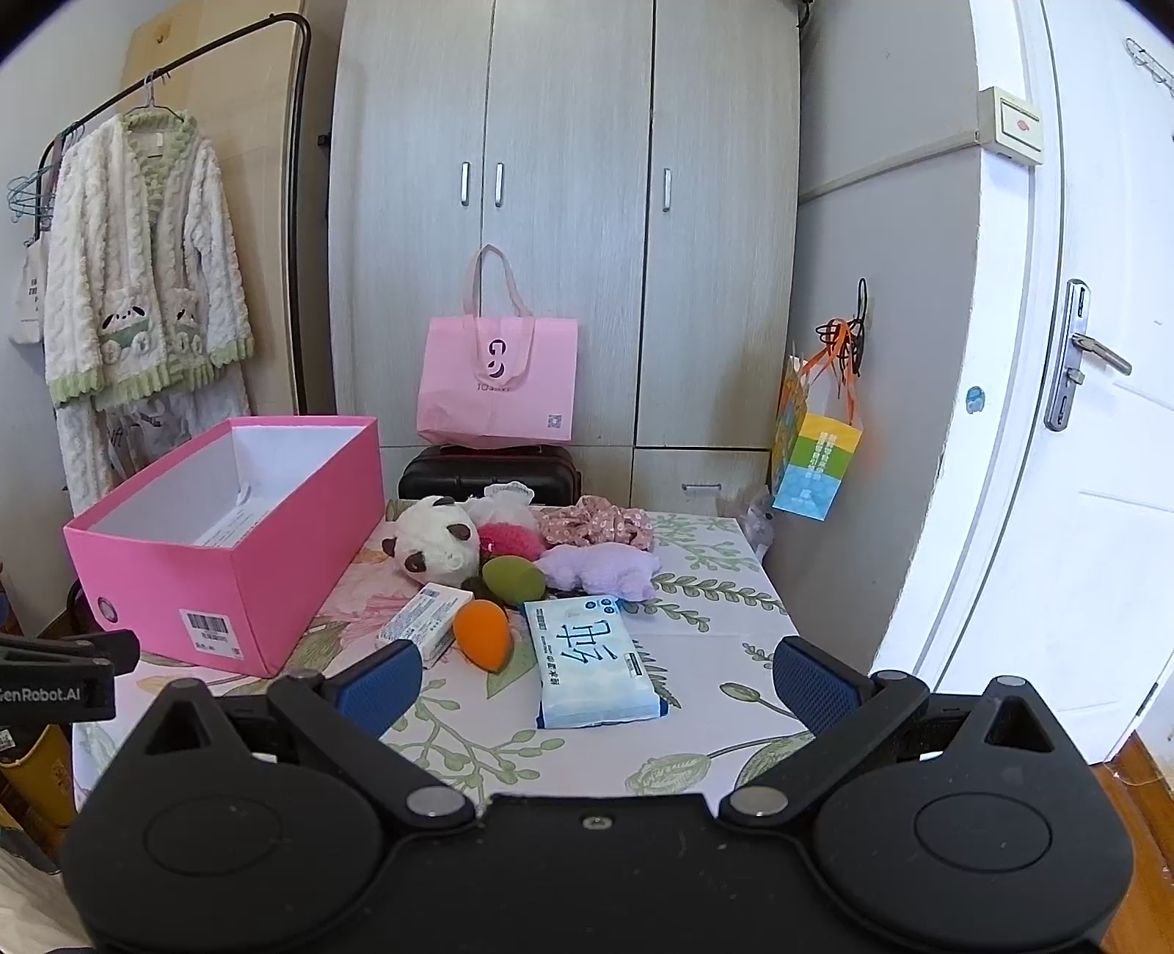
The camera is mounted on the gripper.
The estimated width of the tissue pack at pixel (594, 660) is seven centimetres.
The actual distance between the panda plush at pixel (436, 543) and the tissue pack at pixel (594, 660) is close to sixteen centimetres.
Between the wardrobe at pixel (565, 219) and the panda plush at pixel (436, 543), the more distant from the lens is the wardrobe.
